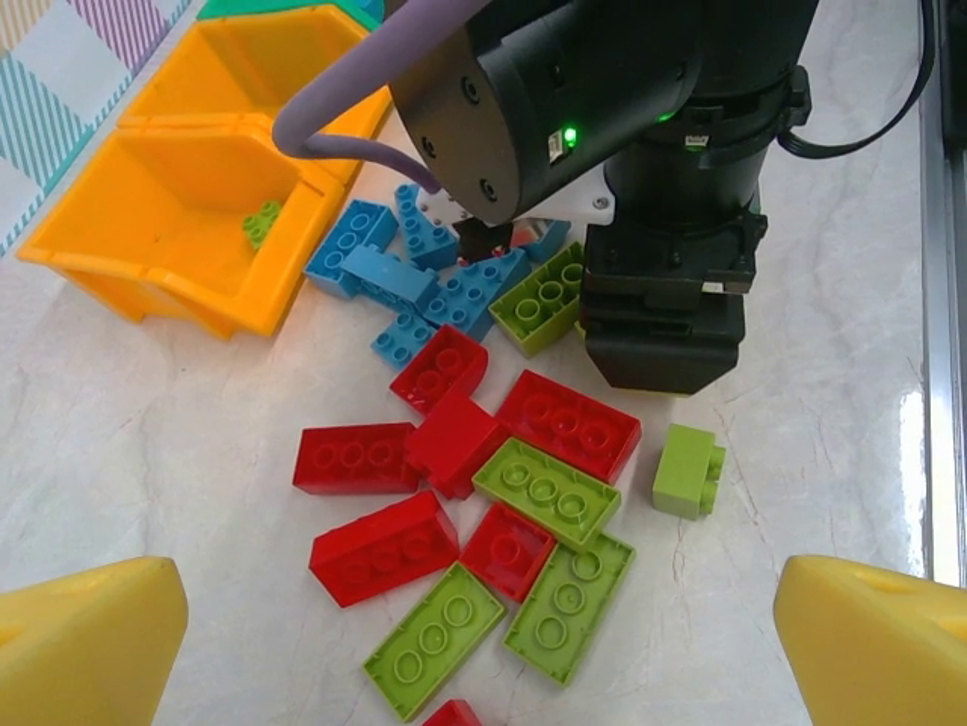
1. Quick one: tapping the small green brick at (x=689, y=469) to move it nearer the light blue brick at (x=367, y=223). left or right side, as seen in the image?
right
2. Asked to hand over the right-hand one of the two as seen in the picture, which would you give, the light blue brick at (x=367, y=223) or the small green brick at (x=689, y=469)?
the small green brick
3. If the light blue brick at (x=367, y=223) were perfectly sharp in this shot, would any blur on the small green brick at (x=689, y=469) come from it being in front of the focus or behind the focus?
in front of the focus
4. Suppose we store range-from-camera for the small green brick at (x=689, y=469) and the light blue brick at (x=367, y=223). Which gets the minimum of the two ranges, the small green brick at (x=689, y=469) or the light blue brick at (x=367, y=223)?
the small green brick
